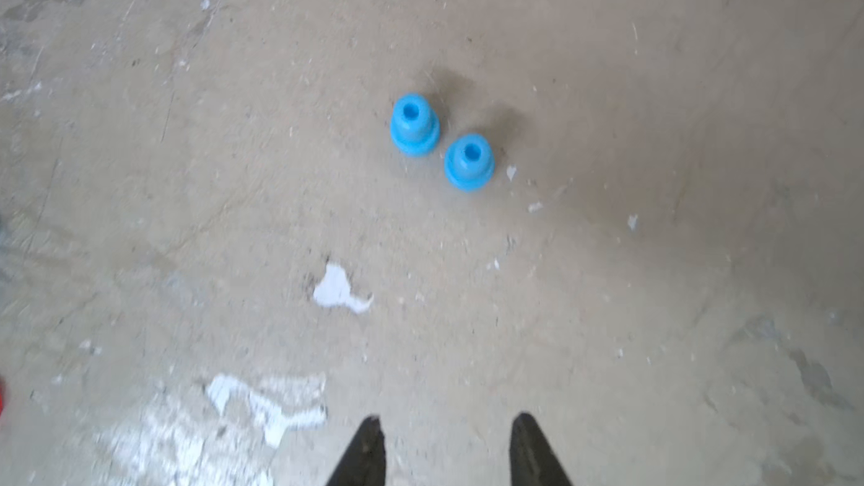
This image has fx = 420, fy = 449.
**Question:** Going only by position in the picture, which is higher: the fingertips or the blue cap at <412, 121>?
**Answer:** the blue cap at <412, 121>

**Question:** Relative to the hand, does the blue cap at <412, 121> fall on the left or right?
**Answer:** left

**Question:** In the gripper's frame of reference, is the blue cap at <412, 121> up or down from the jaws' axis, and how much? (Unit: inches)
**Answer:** 1.3 up

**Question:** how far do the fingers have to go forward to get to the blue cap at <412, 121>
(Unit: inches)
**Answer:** 4.9

